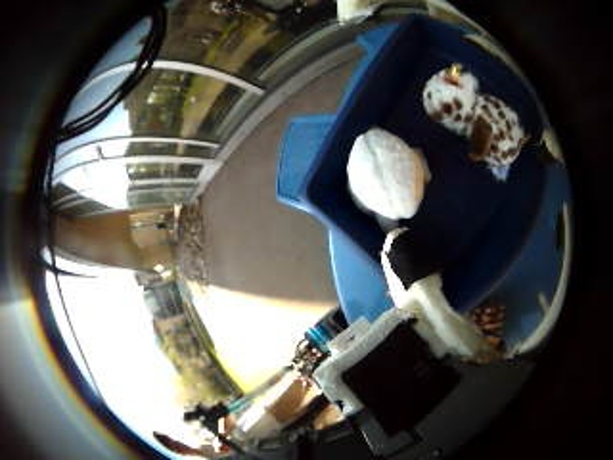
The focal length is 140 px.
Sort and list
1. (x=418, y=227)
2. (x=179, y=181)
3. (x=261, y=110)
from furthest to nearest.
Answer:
(x=179, y=181) → (x=261, y=110) → (x=418, y=227)

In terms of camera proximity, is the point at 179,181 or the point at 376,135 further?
the point at 179,181

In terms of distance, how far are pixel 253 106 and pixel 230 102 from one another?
334 millimetres

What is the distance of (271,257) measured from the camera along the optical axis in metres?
1.64

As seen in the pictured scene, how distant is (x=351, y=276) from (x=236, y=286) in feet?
8.85

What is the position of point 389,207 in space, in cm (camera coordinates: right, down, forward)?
(7.2, -1.6, 11.5)

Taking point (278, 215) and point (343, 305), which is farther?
point (278, 215)

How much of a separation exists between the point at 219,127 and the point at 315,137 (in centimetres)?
182.8

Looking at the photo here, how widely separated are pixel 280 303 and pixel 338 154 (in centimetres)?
182.8

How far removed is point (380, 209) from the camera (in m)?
0.13

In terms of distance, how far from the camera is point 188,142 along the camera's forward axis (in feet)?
4.80

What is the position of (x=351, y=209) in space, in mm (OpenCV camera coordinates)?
(68, -25, 212)

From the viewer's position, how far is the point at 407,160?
0.09 meters

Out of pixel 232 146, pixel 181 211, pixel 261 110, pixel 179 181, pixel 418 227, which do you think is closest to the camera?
pixel 418 227

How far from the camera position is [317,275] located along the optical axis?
126.6 cm

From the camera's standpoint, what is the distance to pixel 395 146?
9.4cm

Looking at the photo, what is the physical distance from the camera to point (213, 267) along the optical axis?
3128 millimetres

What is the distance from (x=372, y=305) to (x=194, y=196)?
450.3cm

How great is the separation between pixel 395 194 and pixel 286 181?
0.71 meters

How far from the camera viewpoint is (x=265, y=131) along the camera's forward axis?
1.50m

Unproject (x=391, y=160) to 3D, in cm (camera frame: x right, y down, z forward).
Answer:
(6.5, -5.1, 9.5)

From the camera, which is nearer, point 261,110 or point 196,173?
point 261,110

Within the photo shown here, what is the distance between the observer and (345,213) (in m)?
0.19
